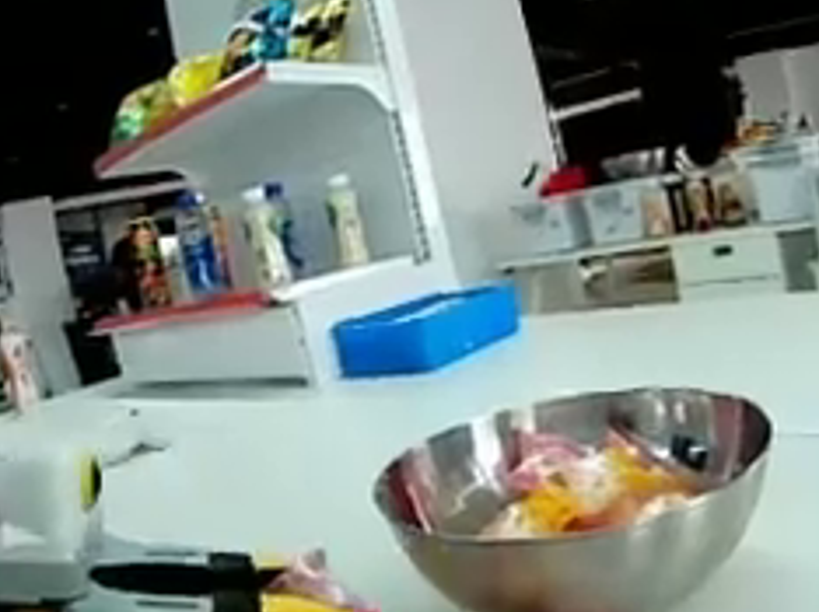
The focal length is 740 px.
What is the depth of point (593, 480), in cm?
35.6
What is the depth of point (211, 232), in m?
1.394
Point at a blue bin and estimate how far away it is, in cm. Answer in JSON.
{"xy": [418, 337], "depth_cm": 108.3}
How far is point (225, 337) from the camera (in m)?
1.324
